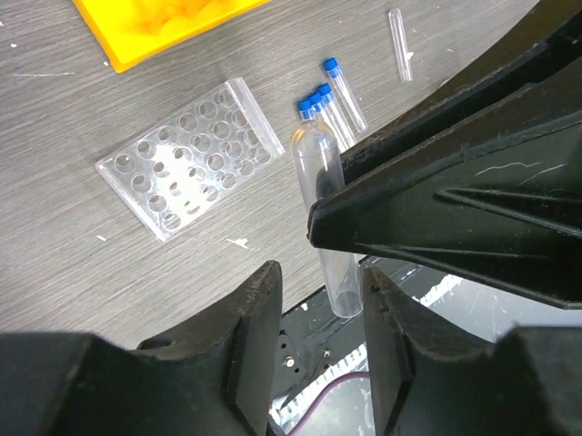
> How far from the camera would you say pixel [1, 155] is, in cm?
Approx. 29.9 centimetres
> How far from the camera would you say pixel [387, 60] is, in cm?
Approx. 42.4 centimetres
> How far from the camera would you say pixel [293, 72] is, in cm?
Approx. 38.0 centimetres
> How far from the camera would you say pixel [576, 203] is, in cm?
Approx. 9.5 centimetres
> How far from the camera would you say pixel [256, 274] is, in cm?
Approx. 13.1 centimetres
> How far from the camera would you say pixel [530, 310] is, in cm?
Approx. 66.4 centimetres
